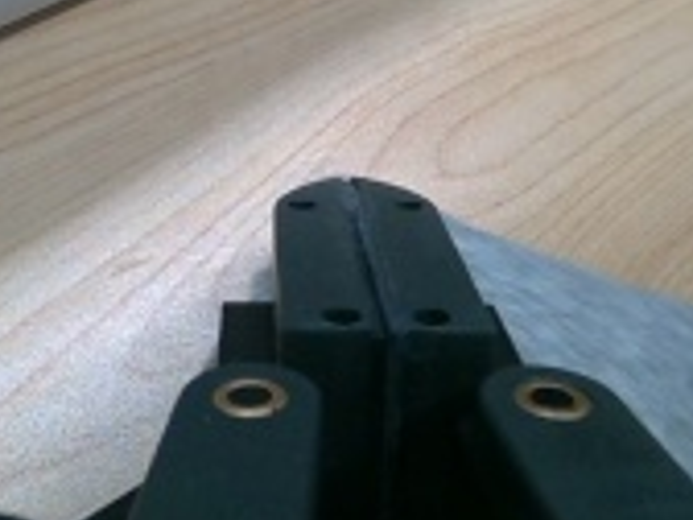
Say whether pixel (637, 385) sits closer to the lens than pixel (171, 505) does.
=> no
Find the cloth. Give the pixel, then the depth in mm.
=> (666, 373), 112 millimeters
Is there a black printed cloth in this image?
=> no
